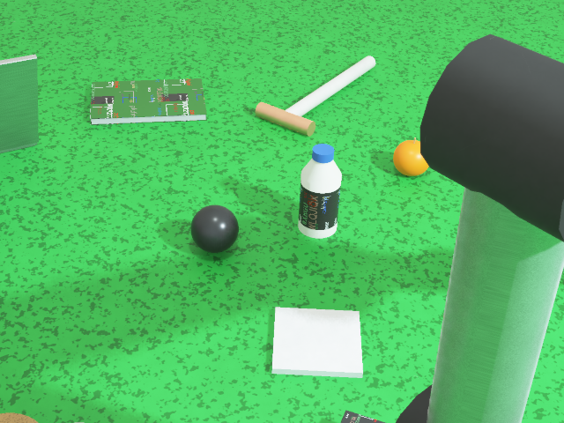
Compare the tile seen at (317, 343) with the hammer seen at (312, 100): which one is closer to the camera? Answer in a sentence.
The tile sits closer.
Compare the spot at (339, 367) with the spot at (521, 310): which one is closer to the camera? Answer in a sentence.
The spot at (521, 310) sits closer.
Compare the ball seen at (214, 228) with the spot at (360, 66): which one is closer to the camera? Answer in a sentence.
The ball seen at (214, 228) sits closer.
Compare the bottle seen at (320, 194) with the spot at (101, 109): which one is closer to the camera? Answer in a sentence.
The bottle seen at (320, 194) sits closer.
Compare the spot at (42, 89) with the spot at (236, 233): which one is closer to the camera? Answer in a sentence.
The spot at (236, 233) sits closer.
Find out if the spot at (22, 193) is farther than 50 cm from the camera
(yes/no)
yes
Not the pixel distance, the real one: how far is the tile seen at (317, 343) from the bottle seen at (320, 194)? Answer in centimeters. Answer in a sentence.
They're about 23 cm apart.
